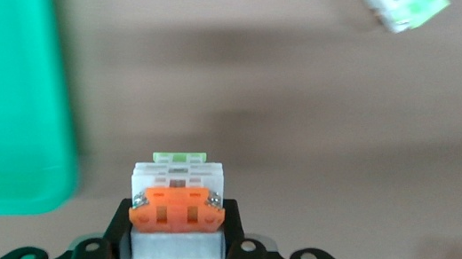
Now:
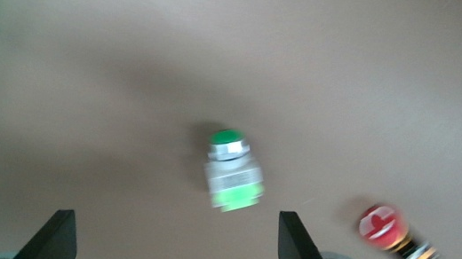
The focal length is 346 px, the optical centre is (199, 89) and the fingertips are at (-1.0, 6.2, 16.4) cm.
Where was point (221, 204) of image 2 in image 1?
[404, 22]
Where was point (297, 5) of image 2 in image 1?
out of view
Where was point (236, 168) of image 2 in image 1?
out of view
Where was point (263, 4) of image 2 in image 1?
out of view
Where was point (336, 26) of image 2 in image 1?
out of view
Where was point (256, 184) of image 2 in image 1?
out of view
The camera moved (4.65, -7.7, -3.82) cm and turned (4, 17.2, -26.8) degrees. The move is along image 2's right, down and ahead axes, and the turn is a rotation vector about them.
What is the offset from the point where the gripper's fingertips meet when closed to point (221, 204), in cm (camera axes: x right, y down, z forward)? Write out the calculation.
Same point in image 1: (404, 22)
Lens distortion: small
Corrected for the turn = (404, 22) rotated by (-4, -17.2, 26.8) degrees = (286, 118)
Parallax in y = 118 − 204 = -86 px
Pixels from centre = 118 − 89 = 29 px
Depth = (focal length × move down − pixels from centre × move ahead) / parallax = (346 × (-7.7) − 29 × (-3.82)) / (-86) = (-2664.2 − (-110.78)) / (-86) = -2553.42 / (-86) = 29.7 cm
Right of the camera = (x − centre x) × depth / focal length = (221 − 199) × 29.7 / 346 = 1.9 cm
Down from the camera = (y − centre y) × depth / focal length = (204 − 89) × 29.7 / 346 = 9.9 cm
Offset = (right, down, depth) − fingertips = (1.9, 9.9, 29.7) − (-1.0, 6.2, 16.4) = (2.9, 3.7, 13.3) cm
If I closed now, would that point be between the fingertips? no
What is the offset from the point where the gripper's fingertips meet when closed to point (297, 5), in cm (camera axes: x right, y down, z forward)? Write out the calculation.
Same point in image 1: out of view, so can't triangulate
Depth by eye ≈ 28.1 cm
Right of the camera = (x − centre x) × depth / focal length = (297 − 199) × 28.1 / 346 = 8.0 cm
Down from the camera = (y − centre y) × depth / focal length = (5 − 89) × 28.1 / 346 = -6.8 cm
Offset = (right, down, depth) − fingertips = (8.0, -6.8, 28.1) − (-1.0, 6.2, 16.4) = (9.0, -13.0, 11.7) cm
If I closed now, would that point be between the fingertips? no
